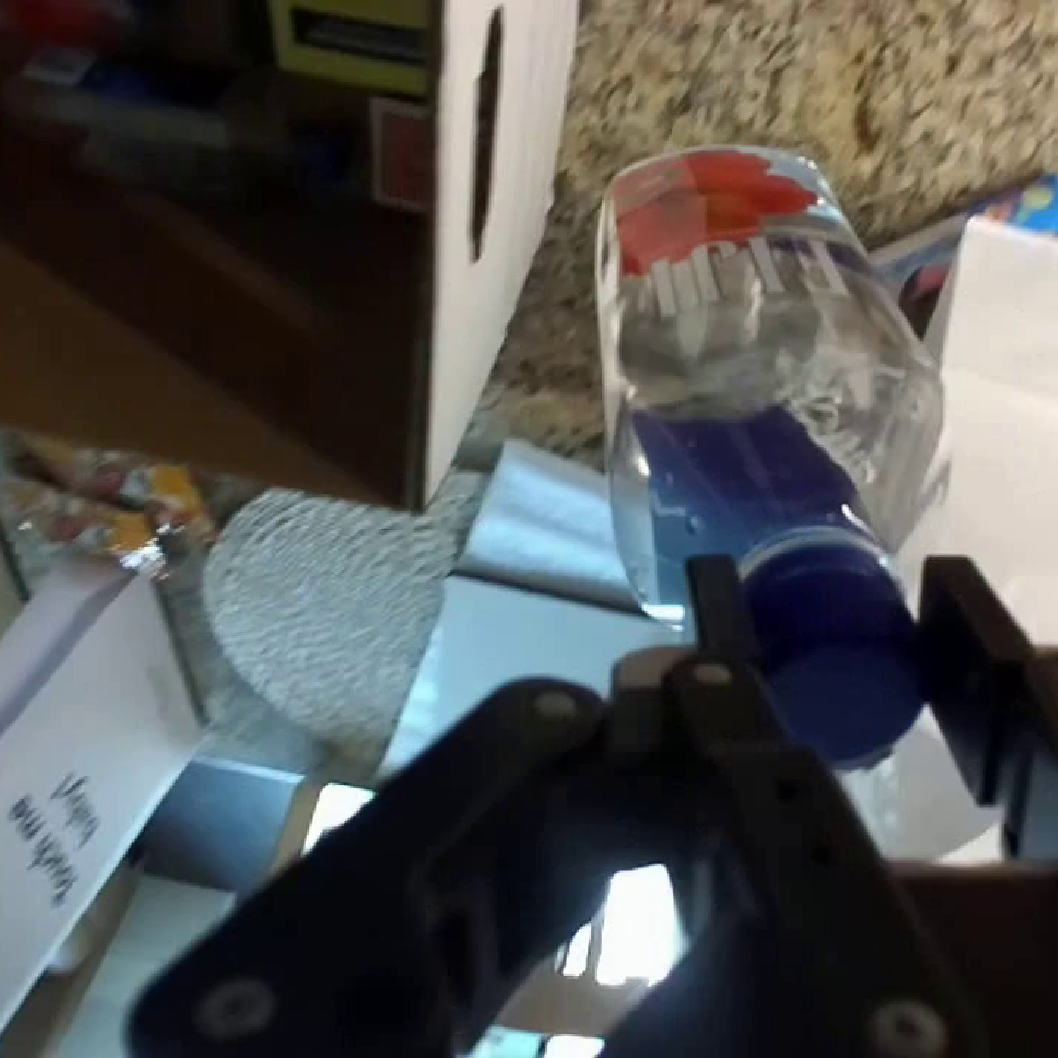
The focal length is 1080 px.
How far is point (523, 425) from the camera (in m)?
0.756
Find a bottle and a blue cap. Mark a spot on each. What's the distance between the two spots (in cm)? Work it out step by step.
Bottle: pixel (772, 379), depth ≈ 22.0 cm
Blue cap: pixel (836, 634), depth ≈ 16.2 cm
Offset in the image plane ≈ 4.6 cm
Depth offset = 22.0 - 16.2 = 5.8 cm
Distance = √(offset in the image plane² + depth offset²) = √(4.6² + 5.8²) = 7.4 cm
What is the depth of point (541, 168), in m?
0.567
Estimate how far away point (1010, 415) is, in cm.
48.8
